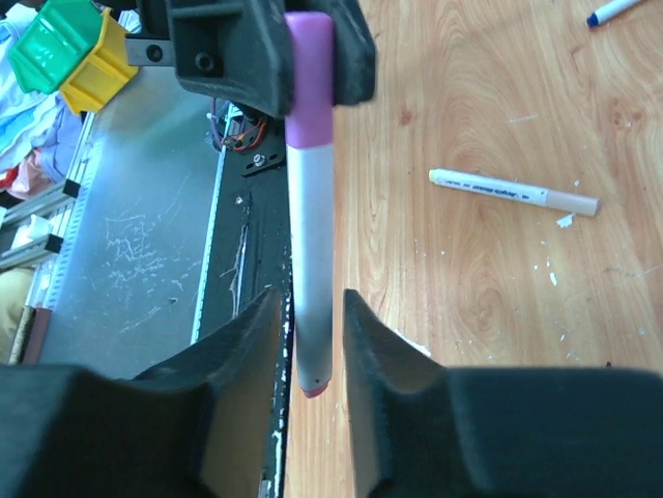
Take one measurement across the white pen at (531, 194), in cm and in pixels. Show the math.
True size ≈ 12.3 cm
Edge pixels: (429, 173), (598, 208)
Apparent size = √((598 - 429)² + (208 - 173)²) = 173 px
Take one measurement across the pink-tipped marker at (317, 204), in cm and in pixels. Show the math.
True size ≈ 1.2 cm
Edge pixels: (289, 204), (334, 204)
Apparent size = 334 - 289 = 45 px
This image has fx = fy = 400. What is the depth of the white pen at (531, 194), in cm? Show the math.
Distance from the camera = focal length · true size / apparent size = 400 · 12.3 / 173 = 28.4 cm
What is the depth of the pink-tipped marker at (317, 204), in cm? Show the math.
Distance from the camera = focal length · true size / apparent size = 400 · 1.2 / 45 = 10.7 cm
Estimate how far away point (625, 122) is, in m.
0.274
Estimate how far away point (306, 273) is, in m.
0.117
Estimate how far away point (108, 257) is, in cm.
59.0
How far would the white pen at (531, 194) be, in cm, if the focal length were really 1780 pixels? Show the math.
Distance from the camera = focal length · true size / apparent size = 1780 · 12.3 / 173 = 126.6 cm
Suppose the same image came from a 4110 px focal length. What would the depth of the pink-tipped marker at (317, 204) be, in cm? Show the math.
Distance from the camera = focal length · true size / apparent size = 4110 · 1.2 / 45 = 109.6 cm
